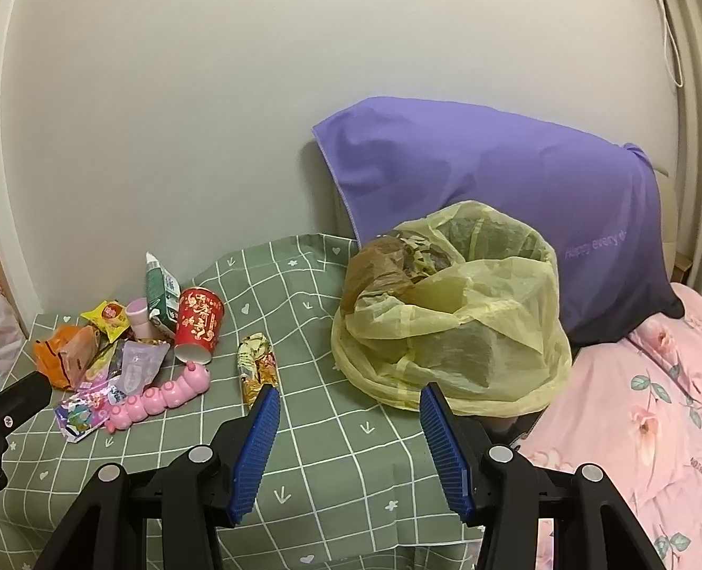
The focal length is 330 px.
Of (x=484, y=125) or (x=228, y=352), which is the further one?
(x=484, y=125)

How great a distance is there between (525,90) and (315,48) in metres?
0.475

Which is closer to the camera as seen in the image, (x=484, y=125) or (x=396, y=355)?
(x=396, y=355)

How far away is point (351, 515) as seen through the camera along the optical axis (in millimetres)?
238

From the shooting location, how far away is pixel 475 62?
20.12 inches

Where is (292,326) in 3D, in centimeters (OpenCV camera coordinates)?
(-7.5, 5.3, 41.1)

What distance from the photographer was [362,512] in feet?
0.789

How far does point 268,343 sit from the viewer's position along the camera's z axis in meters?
0.396

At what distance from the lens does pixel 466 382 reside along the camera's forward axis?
26.0cm

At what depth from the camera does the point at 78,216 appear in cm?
40.1

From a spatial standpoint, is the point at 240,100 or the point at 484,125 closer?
the point at 240,100

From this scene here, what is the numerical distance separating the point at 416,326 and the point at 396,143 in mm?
315

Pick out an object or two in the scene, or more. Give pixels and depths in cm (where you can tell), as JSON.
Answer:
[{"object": "purple pillow", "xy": [517, 169], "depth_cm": 47.5}, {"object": "pink flowered cover", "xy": [665, 430]}]

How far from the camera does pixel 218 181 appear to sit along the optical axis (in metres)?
0.473

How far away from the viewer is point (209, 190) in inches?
18.66

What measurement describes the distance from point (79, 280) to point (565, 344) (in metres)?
0.756

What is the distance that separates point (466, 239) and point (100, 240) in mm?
570

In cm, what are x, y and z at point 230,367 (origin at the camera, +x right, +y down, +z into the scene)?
(-14.9, 10.0, 37.4)
